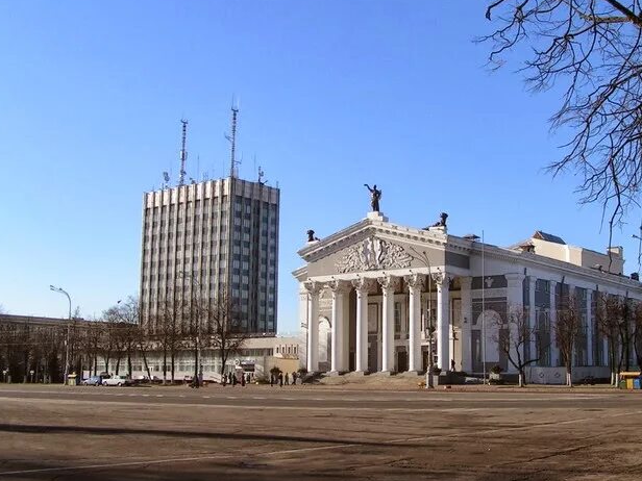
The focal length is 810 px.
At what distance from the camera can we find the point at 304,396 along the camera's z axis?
47.6m

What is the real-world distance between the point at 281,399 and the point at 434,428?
73.1 feet

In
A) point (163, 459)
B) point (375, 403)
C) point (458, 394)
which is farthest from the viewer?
point (458, 394)

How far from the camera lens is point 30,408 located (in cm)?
3300

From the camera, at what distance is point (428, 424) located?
2267 cm

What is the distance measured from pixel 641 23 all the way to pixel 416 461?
8.27 metres

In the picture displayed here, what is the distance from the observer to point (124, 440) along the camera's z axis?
17677 mm

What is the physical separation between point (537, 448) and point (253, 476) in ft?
21.6

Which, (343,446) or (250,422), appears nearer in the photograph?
(343,446)

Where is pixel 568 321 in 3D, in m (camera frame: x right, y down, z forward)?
(23.67, 7.73, 76.78)

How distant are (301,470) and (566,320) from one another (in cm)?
6941

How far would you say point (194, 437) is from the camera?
18.3 meters

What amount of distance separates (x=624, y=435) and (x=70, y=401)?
30033 mm

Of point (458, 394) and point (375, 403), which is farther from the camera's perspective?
point (458, 394)

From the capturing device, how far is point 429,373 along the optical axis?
7098 cm

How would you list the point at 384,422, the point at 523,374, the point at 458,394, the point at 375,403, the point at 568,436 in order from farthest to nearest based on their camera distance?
1. the point at 523,374
2. the point at 458,394
3. the point at 375,403
4. the point at 384,422
5. the point at 568,436

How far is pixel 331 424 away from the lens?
74.6 feet

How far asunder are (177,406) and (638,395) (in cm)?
2826

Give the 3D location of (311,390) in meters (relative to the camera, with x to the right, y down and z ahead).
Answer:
(-0.73, 11.40, 61.75)

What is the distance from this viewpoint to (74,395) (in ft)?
170

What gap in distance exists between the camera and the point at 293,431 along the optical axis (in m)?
20.1

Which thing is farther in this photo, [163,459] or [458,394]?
[458,394]

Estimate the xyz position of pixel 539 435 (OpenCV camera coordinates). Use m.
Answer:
(5.03, 4.50, 18.56)
